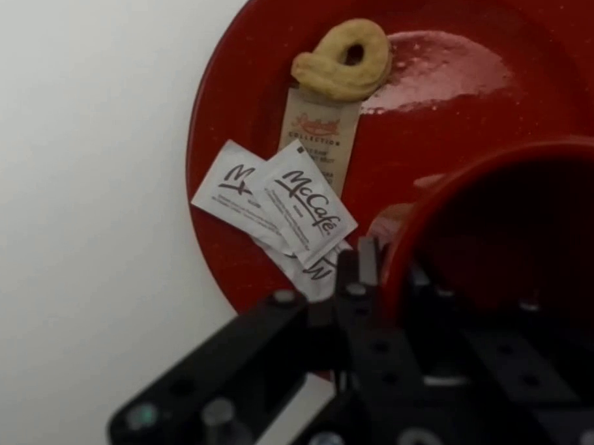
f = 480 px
Not the pixel distance, the real one: how far is the surface at (407, 57) from the surface at (132, 126), in millimetres?
164
Quick one: depth of the white sachet at (303, 204), in millimetres?
266
What's the distance to the brown sachet from the camera position, in millimetres?
270
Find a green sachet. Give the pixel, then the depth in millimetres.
no green sachet visible
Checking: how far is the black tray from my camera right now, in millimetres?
not found
